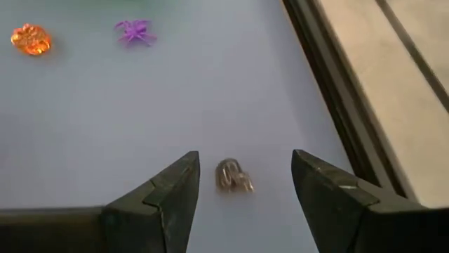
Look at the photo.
Report the 3D vector pointing from the gripper's fingertips to the small dark metallic trinket. Axes: x right, y down, z forward. Units: inches. -> (-0.1, 0.6, 1.8)
Give me the position of the purple spider, taking the gripper's closed fingertip point as the reference, in inches along the camera axes (x right, y down, z forward). -> (-3.4, -3.9, 3.4)
